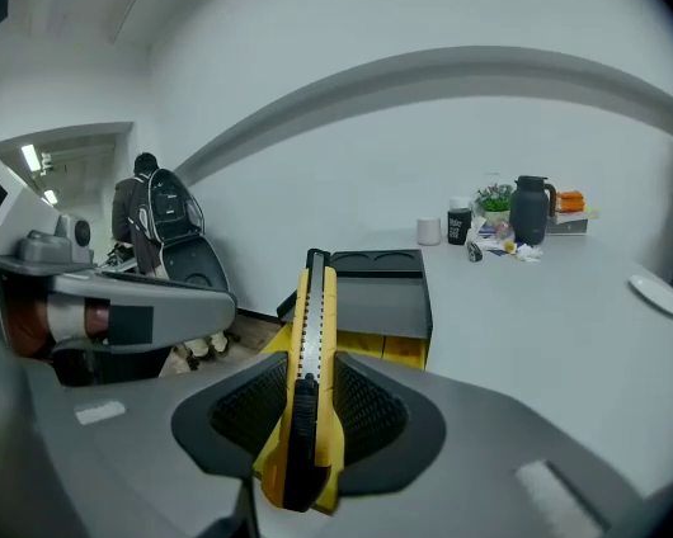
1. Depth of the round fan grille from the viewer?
I don't see any round fan grille in this image.
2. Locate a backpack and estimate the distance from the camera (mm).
159,227, 791mm
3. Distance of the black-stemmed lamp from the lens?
No black-stemmed lamp in view, so I can't say.
